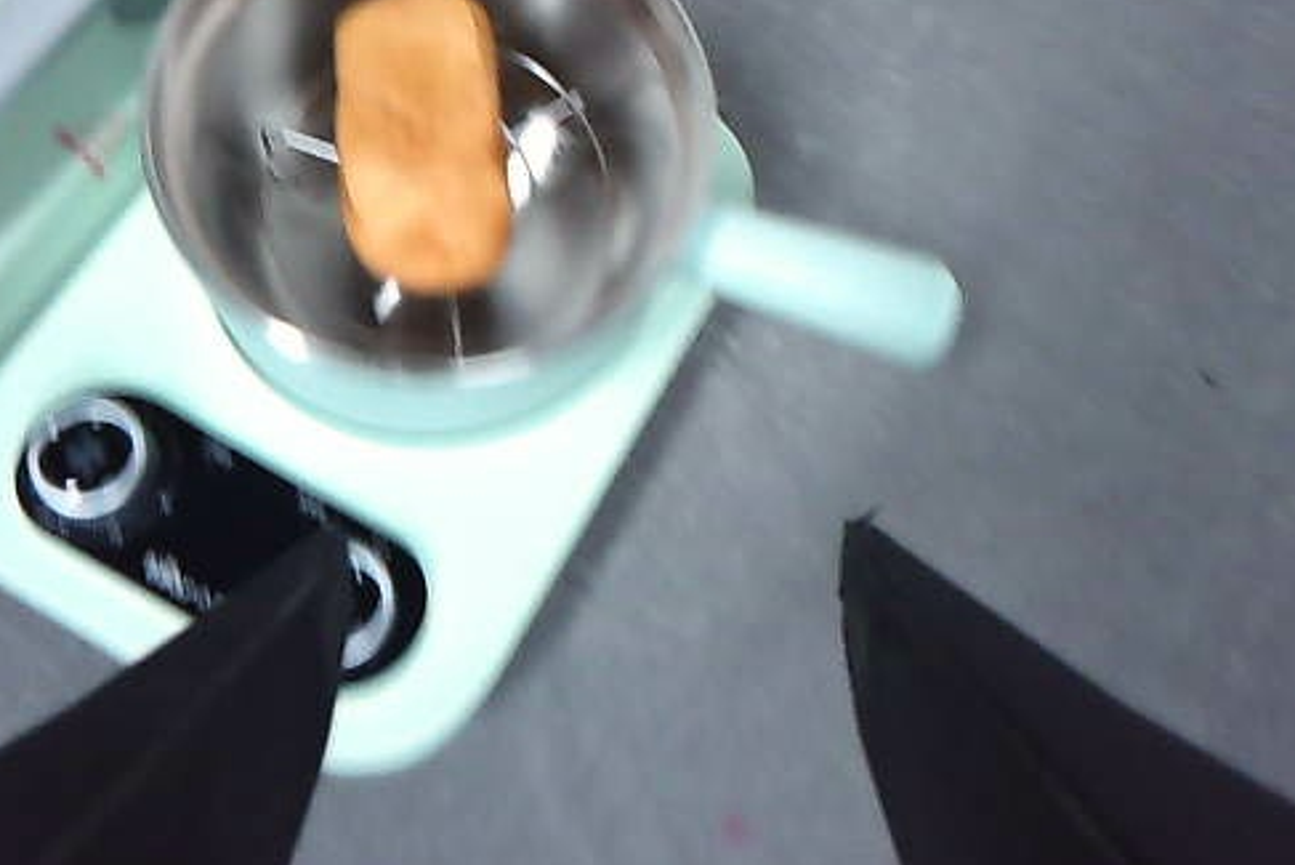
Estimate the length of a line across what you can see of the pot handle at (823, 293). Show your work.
Physical size ≈ 3.0 cm
Edge pixels: (812, 328), (844, 232)
Size in pixels = sqrt((844 - 812)^2 + (328 - 232)^2) = 101 px
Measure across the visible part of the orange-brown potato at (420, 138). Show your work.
Physical size ≈ 4.5 cm
Edge pixels: (339, 146), (500, 131)
Size in pixels = sqrt((500 - 339)^2 + (146 - 131)^2) = 162 px
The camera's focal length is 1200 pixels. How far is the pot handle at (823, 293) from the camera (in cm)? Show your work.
Depth = focal length * physical size / size in pixels = 1200 * 3.0 / 101 = 35.6 cm
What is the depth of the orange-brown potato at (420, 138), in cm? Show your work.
Depth = focal length * physical size / size in pixels = 1200 * 4.5 / 162 = 33.3 cm
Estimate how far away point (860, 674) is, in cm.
11.3
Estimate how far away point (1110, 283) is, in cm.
49.4
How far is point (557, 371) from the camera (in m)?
0.338
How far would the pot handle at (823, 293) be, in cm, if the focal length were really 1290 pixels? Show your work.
Depth = focal length * physical size / size in pixels = 1290 * 3.0 / 101 = 38.3 cm
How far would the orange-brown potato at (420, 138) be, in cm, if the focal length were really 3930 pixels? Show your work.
Depth = focal length * physical size / size in pixels = 3930 * 4.5 / 162 = 109.2 cm
